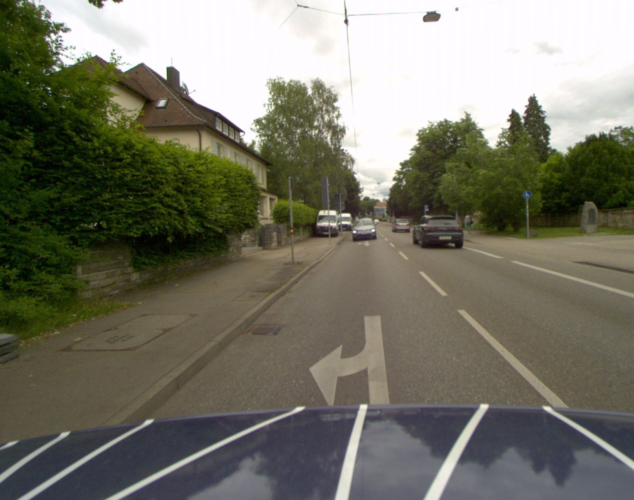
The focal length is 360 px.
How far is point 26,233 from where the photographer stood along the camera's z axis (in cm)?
637

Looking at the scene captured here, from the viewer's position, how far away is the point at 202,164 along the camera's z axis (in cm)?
1042

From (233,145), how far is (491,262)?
22227 millimetres

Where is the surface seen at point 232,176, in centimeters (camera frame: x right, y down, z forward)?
(-262, -238, 1188)

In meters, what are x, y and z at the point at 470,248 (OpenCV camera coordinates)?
(6.76, -0.08, 14.86)

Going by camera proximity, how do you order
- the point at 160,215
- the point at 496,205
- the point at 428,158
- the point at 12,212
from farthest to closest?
the point at 428,158
the point at 496,205
the point at 160,215
the point at 12,212

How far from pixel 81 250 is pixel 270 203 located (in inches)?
913

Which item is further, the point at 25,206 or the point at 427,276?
the point at 427,276

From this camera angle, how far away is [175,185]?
8803mm

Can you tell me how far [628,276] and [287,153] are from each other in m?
30.4

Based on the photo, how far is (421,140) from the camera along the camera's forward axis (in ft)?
182

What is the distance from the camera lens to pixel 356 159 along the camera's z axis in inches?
1511

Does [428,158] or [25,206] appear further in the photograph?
[428,158]

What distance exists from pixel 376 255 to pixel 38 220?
10288 mm

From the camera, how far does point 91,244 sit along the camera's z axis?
695 cm

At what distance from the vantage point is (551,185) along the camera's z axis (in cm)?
2654

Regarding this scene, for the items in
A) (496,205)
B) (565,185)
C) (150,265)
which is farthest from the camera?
(565,185)

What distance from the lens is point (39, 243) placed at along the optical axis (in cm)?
612

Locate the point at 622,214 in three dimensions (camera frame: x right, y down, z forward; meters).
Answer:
(20.37, -2.28, 21.11)

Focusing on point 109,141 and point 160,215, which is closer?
point 109,141

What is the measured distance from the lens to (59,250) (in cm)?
655

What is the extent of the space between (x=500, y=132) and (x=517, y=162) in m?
3.39

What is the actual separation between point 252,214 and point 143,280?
634 cm
